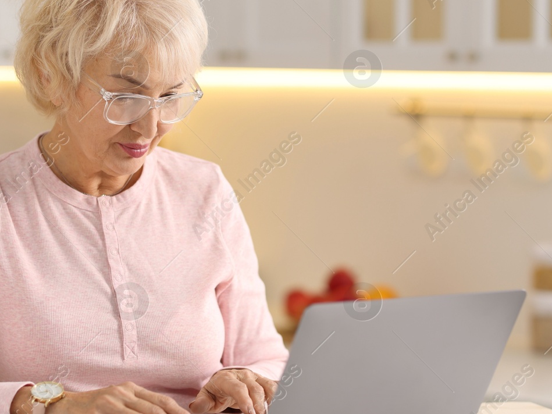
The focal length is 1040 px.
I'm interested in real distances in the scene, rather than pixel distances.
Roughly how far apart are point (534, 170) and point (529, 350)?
46 cm

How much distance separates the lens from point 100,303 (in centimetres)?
144

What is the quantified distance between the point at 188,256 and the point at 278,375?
216mm

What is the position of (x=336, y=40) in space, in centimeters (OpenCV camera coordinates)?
(15, -43, 266)

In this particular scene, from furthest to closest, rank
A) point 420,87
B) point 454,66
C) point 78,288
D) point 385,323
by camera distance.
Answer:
point 420,87
point 454,66
point 78,288
point 385,323

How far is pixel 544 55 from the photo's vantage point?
2.26 m

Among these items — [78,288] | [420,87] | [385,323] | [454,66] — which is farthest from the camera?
[420,87]

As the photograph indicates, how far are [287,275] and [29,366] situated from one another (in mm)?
1956

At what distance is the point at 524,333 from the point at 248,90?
118 cm

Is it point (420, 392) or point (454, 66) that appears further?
point (454, 66)

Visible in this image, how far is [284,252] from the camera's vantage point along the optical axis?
336cm

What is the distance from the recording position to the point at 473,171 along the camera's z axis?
281cm

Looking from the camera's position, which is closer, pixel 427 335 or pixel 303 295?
pixel 427 335

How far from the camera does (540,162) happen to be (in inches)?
105

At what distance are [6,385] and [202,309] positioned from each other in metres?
0.35

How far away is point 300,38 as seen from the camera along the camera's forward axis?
274 centimetres

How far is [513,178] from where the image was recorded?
2738mm

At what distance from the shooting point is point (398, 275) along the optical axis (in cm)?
303

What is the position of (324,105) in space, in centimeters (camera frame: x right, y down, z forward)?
(15, -30, 312)

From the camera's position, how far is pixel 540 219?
269 cm

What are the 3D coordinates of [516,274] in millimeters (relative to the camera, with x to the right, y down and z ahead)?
(631, 177, 2752)

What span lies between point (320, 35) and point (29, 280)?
146cm

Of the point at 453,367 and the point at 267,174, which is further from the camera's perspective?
the point at 267,174
